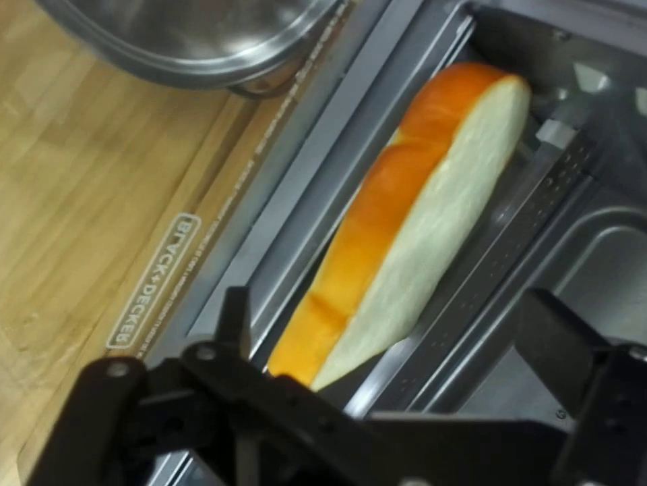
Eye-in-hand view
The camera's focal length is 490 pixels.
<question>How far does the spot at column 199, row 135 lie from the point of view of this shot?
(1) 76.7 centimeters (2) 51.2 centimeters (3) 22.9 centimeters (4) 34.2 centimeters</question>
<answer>(3)</answer>
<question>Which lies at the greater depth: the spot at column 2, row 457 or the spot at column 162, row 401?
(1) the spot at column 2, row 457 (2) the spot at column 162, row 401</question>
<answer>(1)</answer>
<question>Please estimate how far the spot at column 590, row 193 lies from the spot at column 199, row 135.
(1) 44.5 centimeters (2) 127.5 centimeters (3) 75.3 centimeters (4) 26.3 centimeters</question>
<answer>(4)</answer>
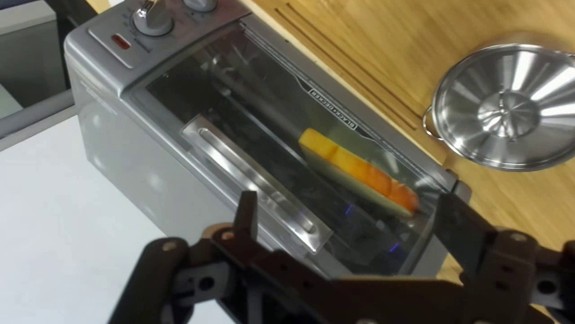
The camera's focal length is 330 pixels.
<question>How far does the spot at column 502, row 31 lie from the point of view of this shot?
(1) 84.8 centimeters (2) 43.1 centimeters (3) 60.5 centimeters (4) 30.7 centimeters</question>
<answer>(4)</answer>
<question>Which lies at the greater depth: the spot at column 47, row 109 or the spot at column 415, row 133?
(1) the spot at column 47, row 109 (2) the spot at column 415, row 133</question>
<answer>(1)</answer>
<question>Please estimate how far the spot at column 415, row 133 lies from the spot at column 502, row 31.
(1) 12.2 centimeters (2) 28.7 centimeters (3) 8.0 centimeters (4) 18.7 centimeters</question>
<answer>(1)</answer>
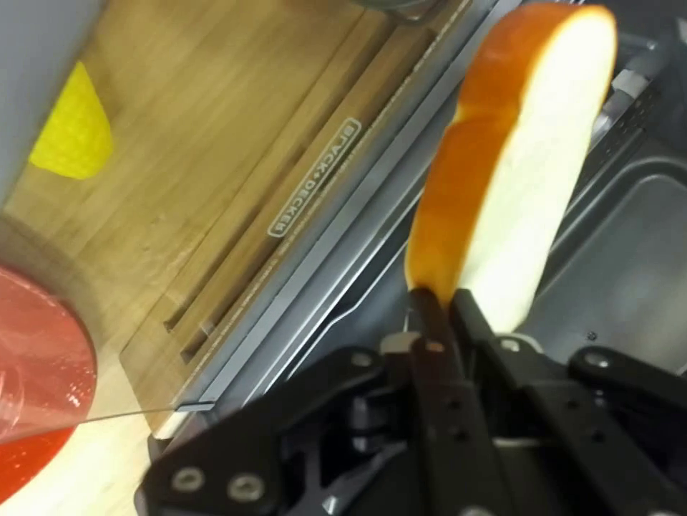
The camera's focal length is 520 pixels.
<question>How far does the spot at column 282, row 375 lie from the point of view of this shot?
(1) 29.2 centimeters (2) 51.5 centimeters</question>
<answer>(1)</answer>
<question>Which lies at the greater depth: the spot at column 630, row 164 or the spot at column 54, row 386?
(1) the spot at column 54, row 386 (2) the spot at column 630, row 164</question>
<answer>(2)</answer>
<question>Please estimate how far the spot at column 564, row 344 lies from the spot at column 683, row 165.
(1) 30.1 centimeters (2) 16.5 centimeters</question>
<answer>(2)</answer>
